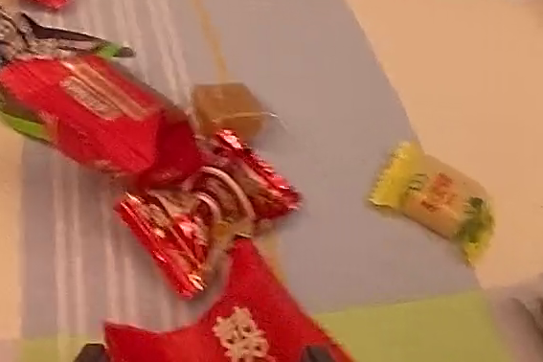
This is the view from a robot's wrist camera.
Working leftmost-first in the camera view, which should be grasped before the other, the long red packet at x=95, y=113 or the red candy packet at x=224, y=359? Answer: the long red packet
Suppose you trimmed away the right half of the picture. Would most of the long red packet at x=95, y=113 remain? Answer: yes
If an outpainting tool extended the scene outward past the yellow candy at x=435, y=194, away from the red candy packet at x=224, y=359, which border would grow, right or left? Answer: right
If the photo were read like a map with north at the top, which of the yellow candy at x=435, y=194 or the red candy packet at x=224, y=359 would be further south? Answer: the red candy packet
Which way would you flick the yellow candy at x=435, y=194, right or left from the camera's view, to widen its gap to the shiny red candy at x=210, y=209? Answer: right
In pixel coordinates with the origin at the top-left and y increasing downward, which has the larger y value: the long red packet at x=95, y=113 or the yellow candy at x=435, y=194? Answer: the yellow candy
